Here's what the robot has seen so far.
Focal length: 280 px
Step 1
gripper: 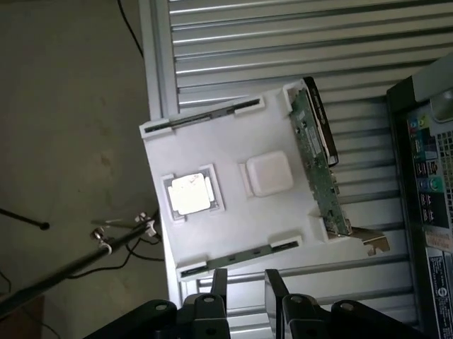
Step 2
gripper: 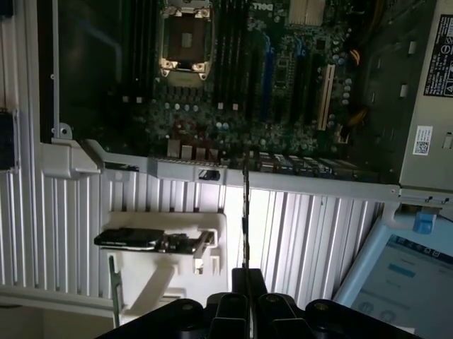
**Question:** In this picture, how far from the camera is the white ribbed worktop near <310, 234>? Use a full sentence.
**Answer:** From where the picture was taken, the white ribbed worktop near <310, 234> is about 43.7 cm away.

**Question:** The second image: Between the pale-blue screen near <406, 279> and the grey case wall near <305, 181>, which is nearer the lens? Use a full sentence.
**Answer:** Checking the grey case wall near <305, 181> against the pale-blue screen near <406, 279>, the one with less depth is the grey case wall.

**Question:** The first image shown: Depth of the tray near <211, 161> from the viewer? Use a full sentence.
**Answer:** The camera is separated from the tray near <211, 161> by 33.4 cm.

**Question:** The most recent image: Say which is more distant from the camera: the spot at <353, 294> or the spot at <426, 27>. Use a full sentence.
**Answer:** Of the spot at <353, 294> and the spot at <426, 27>, the camera is farther from the spot at <353, 294>.

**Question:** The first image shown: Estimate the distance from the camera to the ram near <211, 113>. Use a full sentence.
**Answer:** The picture puts the ram near <211, 113> at a depth of 32.0 cm.

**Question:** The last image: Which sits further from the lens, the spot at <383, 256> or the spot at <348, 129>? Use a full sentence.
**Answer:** Of the spot at <348, 129> and the spot at <383, 256>, the more remote from the camera is the spot at <383, 256>.

